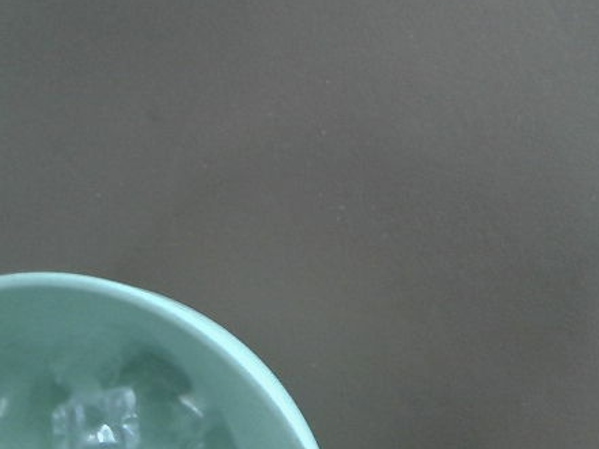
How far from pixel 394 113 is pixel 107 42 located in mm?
97

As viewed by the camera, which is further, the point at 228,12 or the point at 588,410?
the point at 228,12

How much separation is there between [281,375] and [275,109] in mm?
82

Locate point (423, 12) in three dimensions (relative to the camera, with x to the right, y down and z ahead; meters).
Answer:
(0.037, -0.064, 0.189)

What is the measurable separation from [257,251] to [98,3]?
9.9 cm

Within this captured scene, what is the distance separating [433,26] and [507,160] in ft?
0.150

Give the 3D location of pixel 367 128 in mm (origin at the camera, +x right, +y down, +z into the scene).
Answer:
(21, -29, 190)

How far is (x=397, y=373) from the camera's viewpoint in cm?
18.6

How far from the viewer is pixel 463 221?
0.607 feet

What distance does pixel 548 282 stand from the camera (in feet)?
0.593

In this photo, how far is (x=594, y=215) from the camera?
0.589 ft

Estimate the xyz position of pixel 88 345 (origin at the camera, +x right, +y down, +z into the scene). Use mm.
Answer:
(-62, 36, 185)

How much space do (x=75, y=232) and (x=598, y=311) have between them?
0.160 m

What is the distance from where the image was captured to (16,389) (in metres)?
0.184

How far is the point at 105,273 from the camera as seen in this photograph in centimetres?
20.1

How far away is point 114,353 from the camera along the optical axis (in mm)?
187

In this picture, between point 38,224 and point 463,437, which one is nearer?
point 463,437

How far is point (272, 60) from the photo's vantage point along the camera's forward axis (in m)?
0.196

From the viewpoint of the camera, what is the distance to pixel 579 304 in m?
0.179

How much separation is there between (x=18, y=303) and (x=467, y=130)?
14.0 cm
